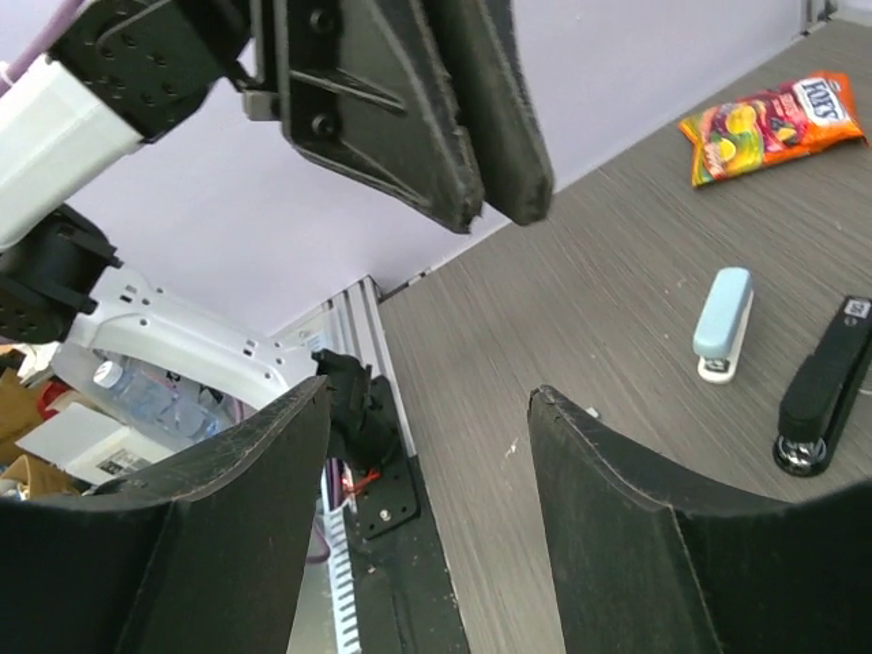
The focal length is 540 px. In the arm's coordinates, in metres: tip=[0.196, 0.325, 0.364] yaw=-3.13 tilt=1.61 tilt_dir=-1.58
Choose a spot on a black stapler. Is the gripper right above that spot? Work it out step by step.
Black stapler: at (819, 398)
Spot straight below the gripper: (662, 646)
Offset right in the image: about 0.151 m
Offset up in the image: about 0.120 m
Image right, in the arm's axes = (cos(yaw), sin(yaw)) = (cos(-3.13), sin(-3.13)) = (-1.000, -0.012)
Image up, in the arm's axes = (-sin(yaw), cos(yaw)) = (0.012, -1.000)
Move = offset right * image right + offset up * image up = 0.151 * (-1.000, -0.012) + 0.120 * (0.012, -1.000) = (-0.150, -0.122) m
New position = tip + move = (0.196, 0.325) + (-0.150, -0.122) = (0.046, 0.203) m
Distance to move = sqrt((-0.150)^2 + (-0.122)^2) = 0.193 m
Lined up (within 0.02 m)? 0.193 >= 0.02, so no
